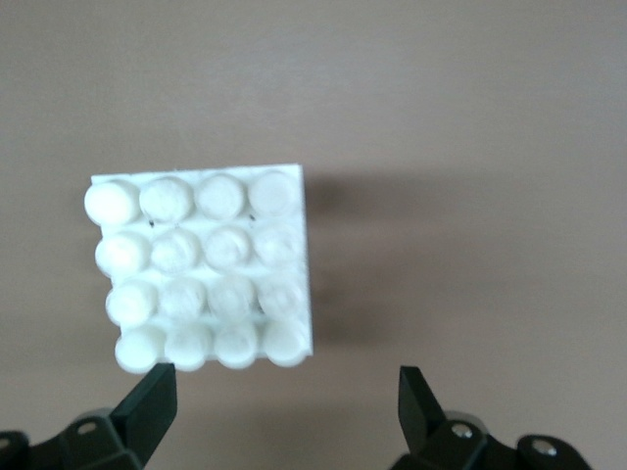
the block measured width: 4.8 in
